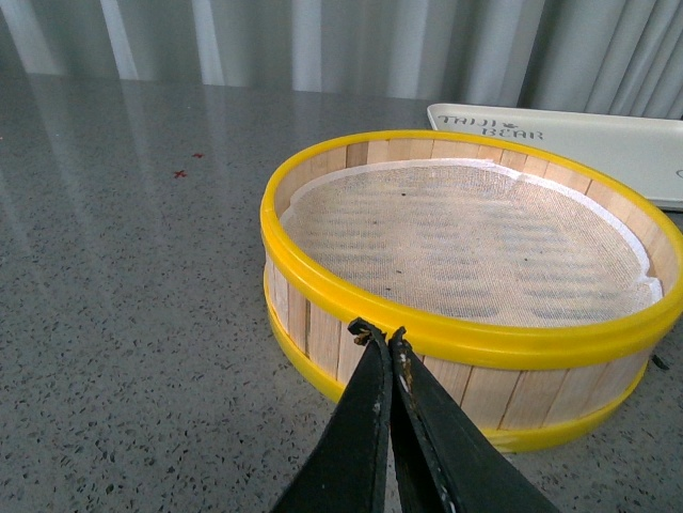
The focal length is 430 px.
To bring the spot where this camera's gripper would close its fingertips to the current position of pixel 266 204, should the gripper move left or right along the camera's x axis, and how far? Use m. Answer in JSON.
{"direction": "left", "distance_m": 0.047}

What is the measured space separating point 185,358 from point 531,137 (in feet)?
1.700

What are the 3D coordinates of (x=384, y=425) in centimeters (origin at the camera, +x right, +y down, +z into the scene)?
(0.7, 2.7, 7.1)

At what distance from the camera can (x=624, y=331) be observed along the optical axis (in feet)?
0.505

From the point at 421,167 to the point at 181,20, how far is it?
0.528m

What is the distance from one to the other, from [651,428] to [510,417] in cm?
8.3

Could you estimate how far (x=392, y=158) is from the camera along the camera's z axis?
12.85 inches

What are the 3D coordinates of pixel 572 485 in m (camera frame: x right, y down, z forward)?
(0.094, 0.090, 0.171)

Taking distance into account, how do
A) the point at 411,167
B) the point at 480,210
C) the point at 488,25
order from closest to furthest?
the point at 480,210 < the point at 411,167 < the point at 488,25

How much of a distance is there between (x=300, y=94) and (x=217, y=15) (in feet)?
0.525

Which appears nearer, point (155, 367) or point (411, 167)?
point (155, 367)

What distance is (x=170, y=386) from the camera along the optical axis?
0.199 meters

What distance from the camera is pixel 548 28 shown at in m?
0.636

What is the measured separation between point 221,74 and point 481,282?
59.3cm

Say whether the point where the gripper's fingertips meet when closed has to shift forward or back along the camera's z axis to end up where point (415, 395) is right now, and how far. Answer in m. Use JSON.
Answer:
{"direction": "back", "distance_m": 0.024}

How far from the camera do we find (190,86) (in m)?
0.683

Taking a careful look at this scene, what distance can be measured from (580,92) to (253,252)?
2.025ft

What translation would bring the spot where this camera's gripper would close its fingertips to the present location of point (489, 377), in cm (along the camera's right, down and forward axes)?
(4.6, 2.1, 5.4)

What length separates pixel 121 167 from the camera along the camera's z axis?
401 millimetres

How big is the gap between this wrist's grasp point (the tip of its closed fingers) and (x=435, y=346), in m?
0.055

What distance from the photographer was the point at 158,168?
40.3 cm

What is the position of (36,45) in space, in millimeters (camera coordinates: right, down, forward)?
(-471, -337, 654)

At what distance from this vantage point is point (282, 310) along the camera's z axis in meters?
0.207

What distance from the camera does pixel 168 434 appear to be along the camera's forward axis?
7.04 inches

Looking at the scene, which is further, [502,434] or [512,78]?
[512,78]

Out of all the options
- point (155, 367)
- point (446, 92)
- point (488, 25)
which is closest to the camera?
point (155, 367)

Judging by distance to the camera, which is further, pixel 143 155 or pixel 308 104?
pixel 308 104
